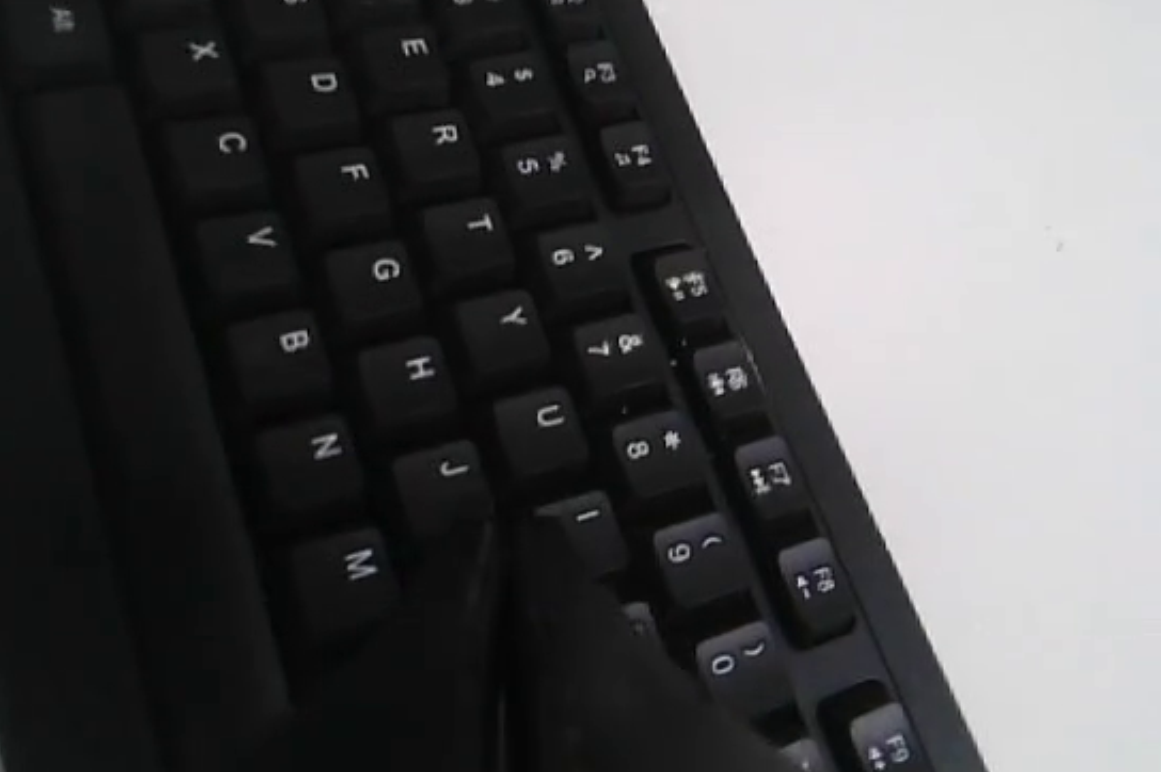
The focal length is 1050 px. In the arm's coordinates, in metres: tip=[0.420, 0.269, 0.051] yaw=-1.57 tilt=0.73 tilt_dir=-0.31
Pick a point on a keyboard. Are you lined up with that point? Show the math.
Keyboard: at (319, 237)
Spot straight below the gripper: (417, 663)
Error right in the picture ≈ -0.020 m
Error up in the picture ≈ 0.071 m
Picture right, in the arm's axes = (cos(yaw), sin(yaw)) = (cos(-1.57), sin(-1.57)) = (0.001, -1.000)
Picture up, in the arm's axes = (-sin(yaw), cos(yaw)) = (1.000, 0.001)
Move = error right * picture right + error up * picture up = -0.020 * (0.001, -1.000) + 0.071 * (1.000, 0.001) = (0.071, 0.020) m
New position = tip + move = (0.420, 0.269) + (0.071, 0.020) = (0.491, 0.289) m
Length of the move = sqrt(0.071^2 + 0.020^2) = 0.074 m
Lined up (within 0.02 m)? 0.074 >= 0.02, so no
